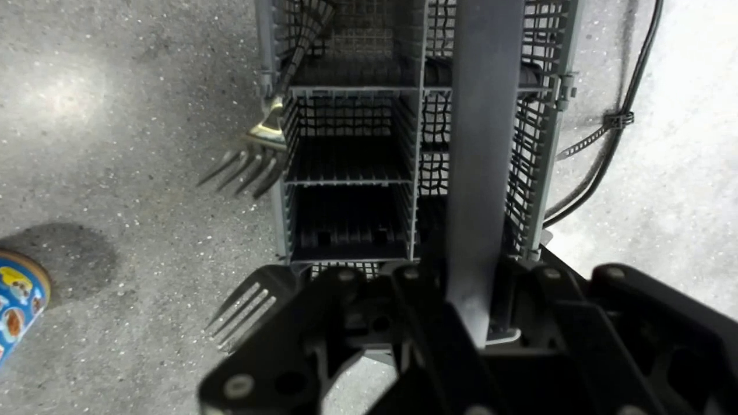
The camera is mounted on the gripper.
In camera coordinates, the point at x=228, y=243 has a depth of 39.0 cm.
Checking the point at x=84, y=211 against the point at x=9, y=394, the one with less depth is the point at x=84, y=211.
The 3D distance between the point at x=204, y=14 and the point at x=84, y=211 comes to 18.7 cm.
